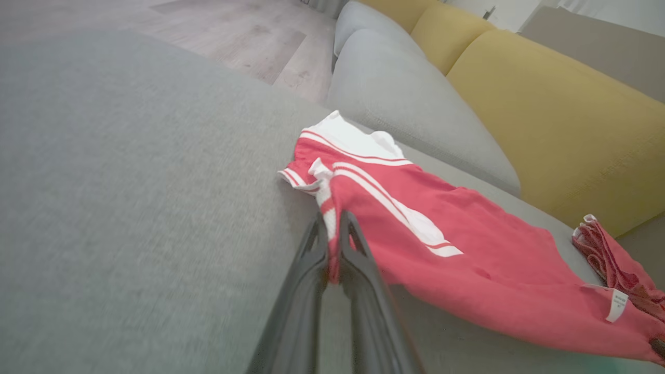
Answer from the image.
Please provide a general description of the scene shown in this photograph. A gripper is holding part of a red and white garment that lies spread across a grey upholstered surface. Grey and yellow cushions line the far side, and a light wood-look floor is visible in the background. Another gripper appears to be holding the garment at the right edge of the view.
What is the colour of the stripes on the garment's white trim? Red
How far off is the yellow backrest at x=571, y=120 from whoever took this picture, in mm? 700
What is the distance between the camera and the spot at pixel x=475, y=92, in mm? 1168
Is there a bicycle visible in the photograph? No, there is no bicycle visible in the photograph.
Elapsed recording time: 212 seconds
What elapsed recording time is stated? The stated elapsed recording time is 212 seconds.
